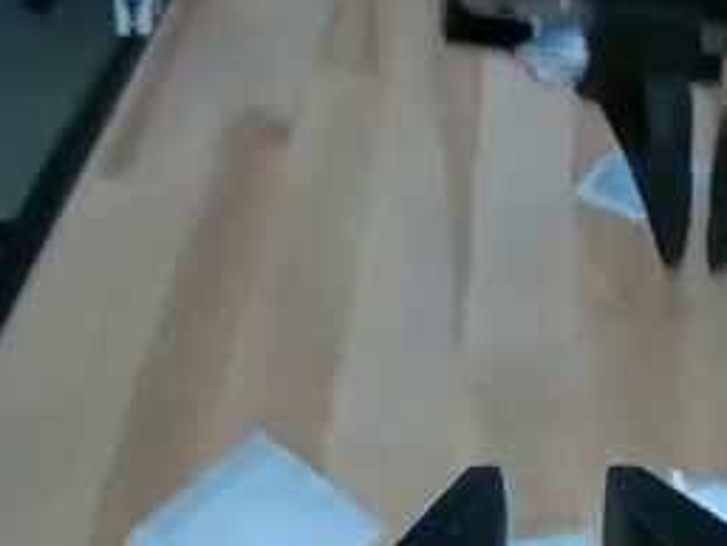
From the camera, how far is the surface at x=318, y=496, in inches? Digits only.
12
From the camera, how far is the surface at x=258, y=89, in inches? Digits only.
19
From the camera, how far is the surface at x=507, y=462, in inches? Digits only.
12
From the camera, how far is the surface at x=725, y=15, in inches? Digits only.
11
